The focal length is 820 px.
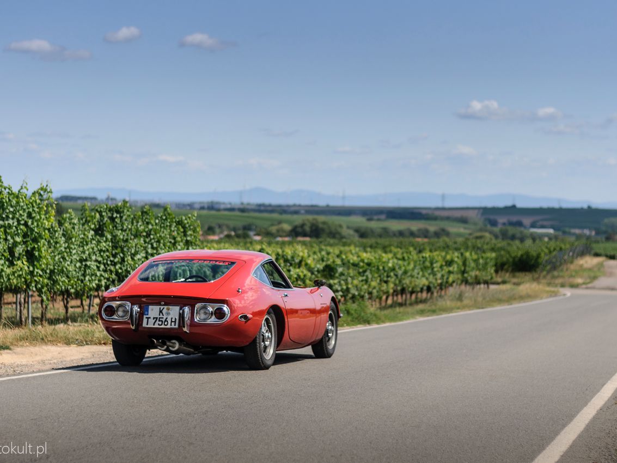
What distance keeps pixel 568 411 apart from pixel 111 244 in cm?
1727

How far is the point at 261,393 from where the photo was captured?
8.96 meters

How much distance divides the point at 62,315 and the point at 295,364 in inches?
564

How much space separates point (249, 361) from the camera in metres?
10.5

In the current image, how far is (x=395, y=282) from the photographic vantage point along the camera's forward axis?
1534 inches

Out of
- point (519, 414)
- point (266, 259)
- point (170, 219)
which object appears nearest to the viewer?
point (519, 414)

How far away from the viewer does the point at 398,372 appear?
11.3 meters

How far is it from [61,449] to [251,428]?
168 centimetres

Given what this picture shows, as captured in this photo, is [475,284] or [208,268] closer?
[208,268]

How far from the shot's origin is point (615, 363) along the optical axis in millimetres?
13975

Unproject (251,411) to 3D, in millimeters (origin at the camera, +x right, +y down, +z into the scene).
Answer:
(-551, 1735, 7913)

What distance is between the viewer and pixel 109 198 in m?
25.8

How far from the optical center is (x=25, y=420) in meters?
7.14

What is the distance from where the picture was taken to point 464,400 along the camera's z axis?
30.0ft

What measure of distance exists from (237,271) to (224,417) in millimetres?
3159

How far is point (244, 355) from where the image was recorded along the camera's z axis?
10.5 m

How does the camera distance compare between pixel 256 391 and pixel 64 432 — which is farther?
pixel 256 391

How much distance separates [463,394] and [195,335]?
3.26 meters

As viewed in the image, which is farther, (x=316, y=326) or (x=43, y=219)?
(x=43, y=219)

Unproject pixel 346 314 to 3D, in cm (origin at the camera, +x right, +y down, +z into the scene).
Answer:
(106, 234, 2306)

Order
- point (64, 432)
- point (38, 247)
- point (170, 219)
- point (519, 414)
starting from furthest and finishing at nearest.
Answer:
point (170, 219), point (38, 247), point (519, 414), point (64, 432)

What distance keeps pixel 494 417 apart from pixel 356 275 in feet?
85.4

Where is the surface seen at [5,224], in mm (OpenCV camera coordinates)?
(-6483, -145, 17644)
